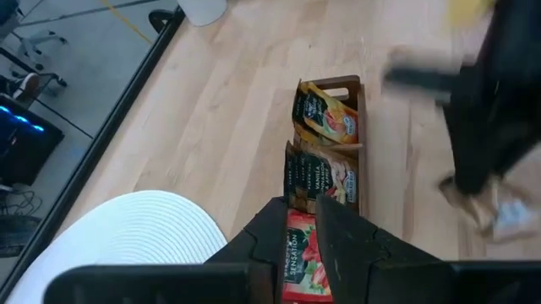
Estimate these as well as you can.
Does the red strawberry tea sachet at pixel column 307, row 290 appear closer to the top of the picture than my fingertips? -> no
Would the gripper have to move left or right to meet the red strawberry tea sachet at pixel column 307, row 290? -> right
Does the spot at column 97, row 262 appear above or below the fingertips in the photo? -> below
